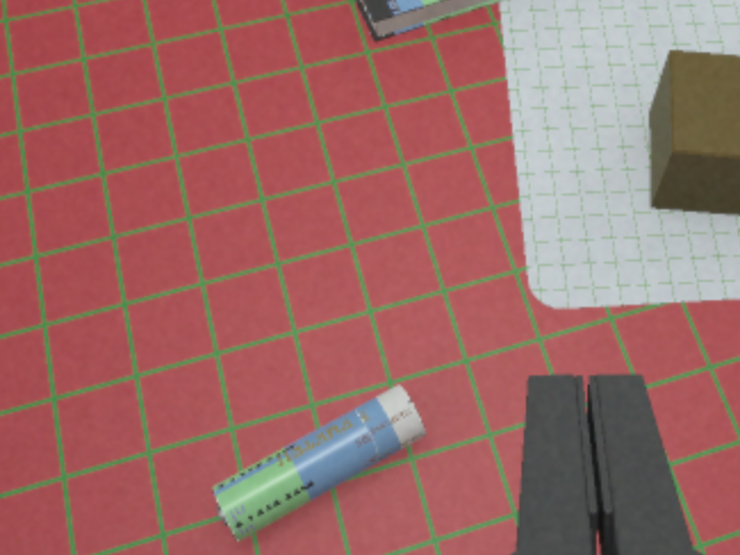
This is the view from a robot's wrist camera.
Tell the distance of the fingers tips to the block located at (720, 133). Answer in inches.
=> 8.9
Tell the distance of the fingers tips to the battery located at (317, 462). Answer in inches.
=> 7.7
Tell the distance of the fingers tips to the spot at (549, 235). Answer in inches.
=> 9.4
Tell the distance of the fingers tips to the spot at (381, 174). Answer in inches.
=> 10.0
